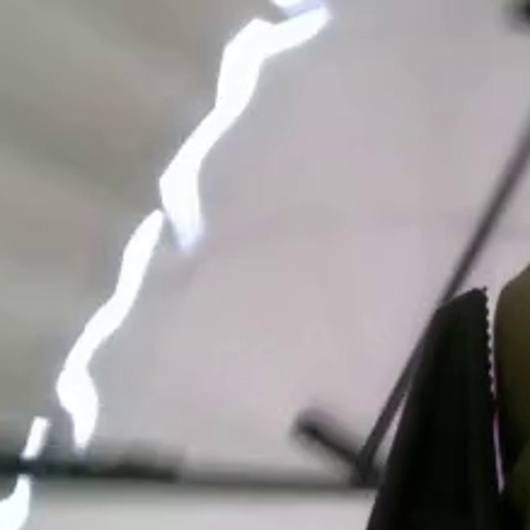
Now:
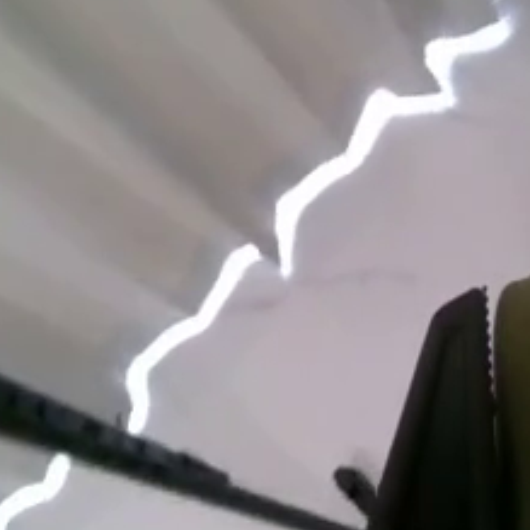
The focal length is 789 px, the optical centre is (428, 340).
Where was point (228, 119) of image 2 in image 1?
[92, 96]
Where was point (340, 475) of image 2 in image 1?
[300, 419]
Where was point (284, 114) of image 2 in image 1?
[149, 77]
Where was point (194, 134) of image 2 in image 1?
[60, 119]
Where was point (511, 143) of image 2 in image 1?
[388, 55]
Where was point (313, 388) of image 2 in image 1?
[252, 348]
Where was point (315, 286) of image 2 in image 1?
[228, 246]
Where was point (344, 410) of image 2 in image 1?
[288, 362]
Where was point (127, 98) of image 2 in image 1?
out of view
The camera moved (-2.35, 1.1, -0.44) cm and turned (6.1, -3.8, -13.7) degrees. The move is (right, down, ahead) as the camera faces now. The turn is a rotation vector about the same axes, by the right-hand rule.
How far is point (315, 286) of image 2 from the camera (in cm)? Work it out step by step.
Match in image 1: (228, 246)
Lens distortion: small
With the camera's turn undone = (228, 246) rotated by (-6.1, 3.8, 13.7) degrees = (301, 293)
Disparity in x = 301 - 315 = -14 px
Pixels from centre = 301 - 428 = -127 px
Depth = (focal length · move right - pixels from centre · move ahead) / disparity = (789 · (-2.35) - (-127) · (-0.44)) / (-14) = (-1854.15 - 55.88) / (-14) = -1910.03 / (-14) = 136.4 cm
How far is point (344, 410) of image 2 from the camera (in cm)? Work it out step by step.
Match in image 1: (288, 362)
Lens distortion: small
With the camera's turn undone = (288, 362) rotated by (-6.1, 3.8, 13.7) degrees = (329, 418)
Disparity in x = 329 - 344 = -15 px
Pixels from centre = 329 - 428 = -99 px
Depth = (focal length · move right - pixels from centre · move ahead) / disparity = (789 · (-2.35) - (-99) · (-0.44)) / (-15) = (-1854.15 - 43.56) / (-15) = -1897.71 / (-15) = 126.5 cm
